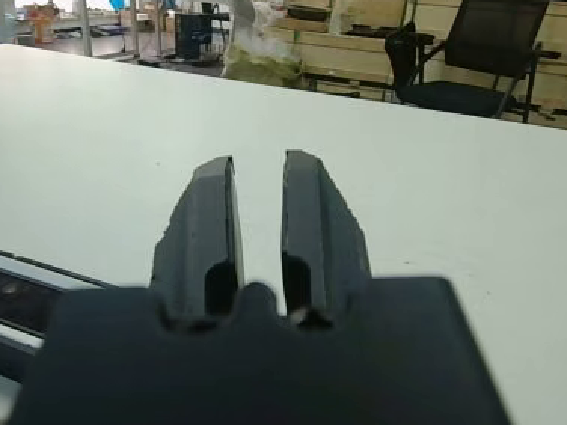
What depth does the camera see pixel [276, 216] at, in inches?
It's roughly 13.0 inches from the lens.
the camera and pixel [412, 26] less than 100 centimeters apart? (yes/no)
No
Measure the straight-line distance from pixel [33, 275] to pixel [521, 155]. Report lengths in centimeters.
Around 47.8 centimeters.
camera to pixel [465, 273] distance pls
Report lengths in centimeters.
Depth: 28.4 centimeters.
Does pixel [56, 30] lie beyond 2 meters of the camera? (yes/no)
Yes
